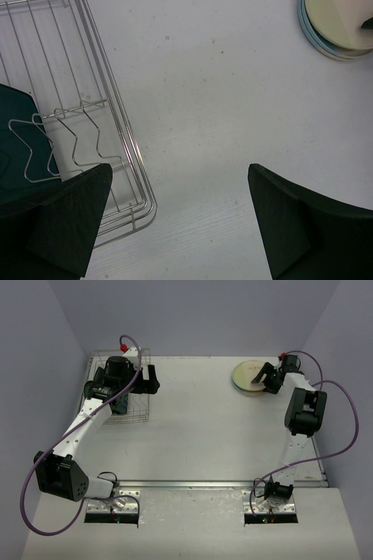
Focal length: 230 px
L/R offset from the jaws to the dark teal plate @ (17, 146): Left: 210 mm.
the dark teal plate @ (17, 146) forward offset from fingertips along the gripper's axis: 95 mm.
